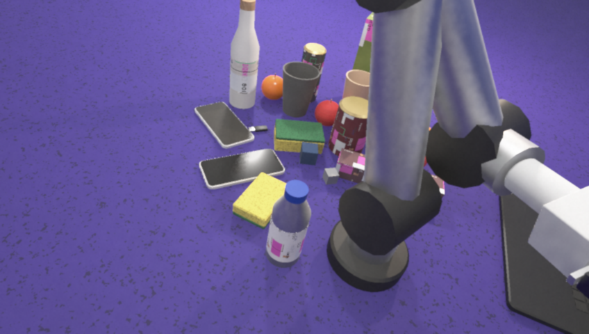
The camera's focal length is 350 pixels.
Comparing the block located at 308,153 and the point at 410,250, the more distant object is the block located at 308,153.
Of the bottle located at 244,58 and the point at 503,43, the one sitting further away is the point at 503,43.
The actual distance between the bottle located at 244,58 and the sponge located at 259,200 is close to 0.322 m.
The sponge located at 259,200 sits 0.569 m from the camera.
The distance between the camera and the point at 415,122 comes out to 0.372 m.
